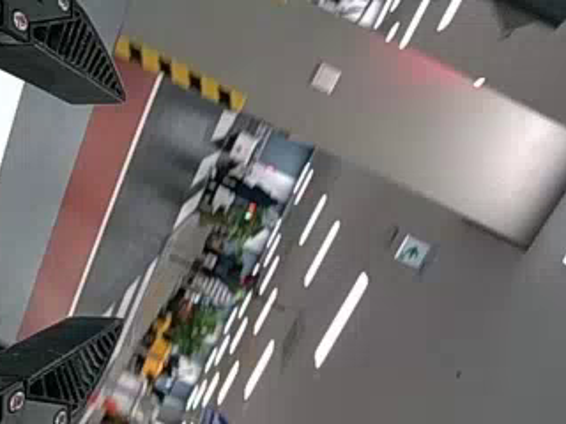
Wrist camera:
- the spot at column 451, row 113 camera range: 217.4 cm
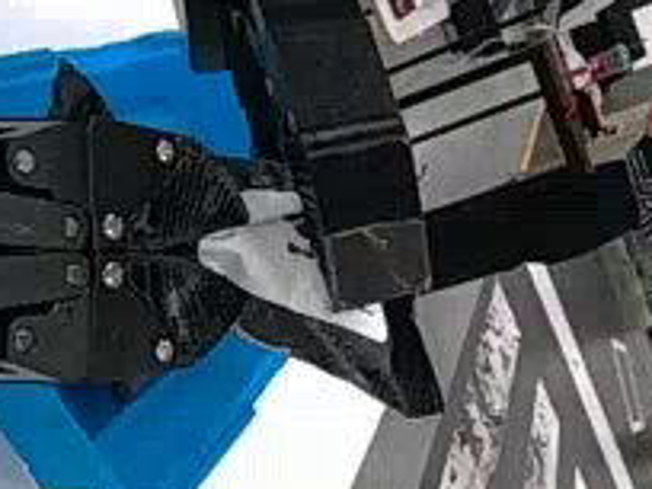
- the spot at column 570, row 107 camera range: 159.4 cm
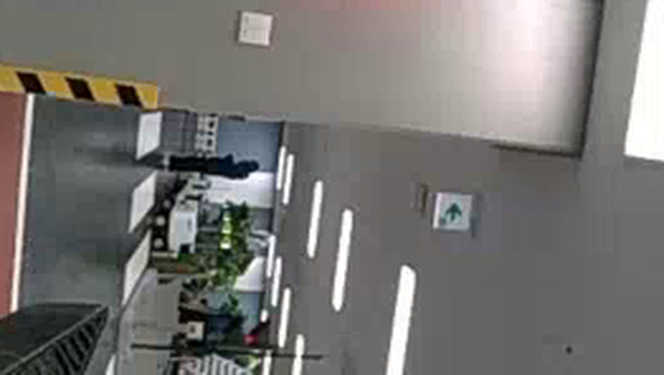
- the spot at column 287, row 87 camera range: 225.0 cm
